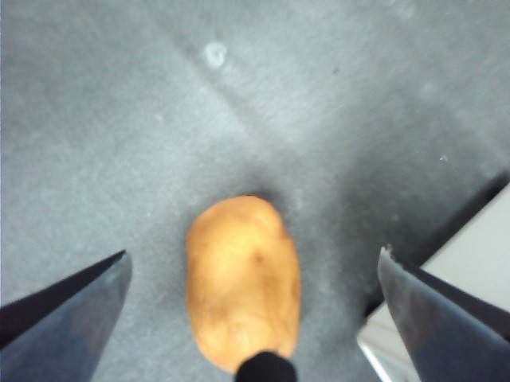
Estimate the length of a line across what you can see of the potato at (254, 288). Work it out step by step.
Physical size: about 5.7 cm
Edge pixels: (186, 288), (300, 288)
Apparent size = 300 - 186 = 114 px
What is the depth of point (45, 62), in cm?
20.5
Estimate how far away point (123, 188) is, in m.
0.210
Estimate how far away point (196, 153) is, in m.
0.225
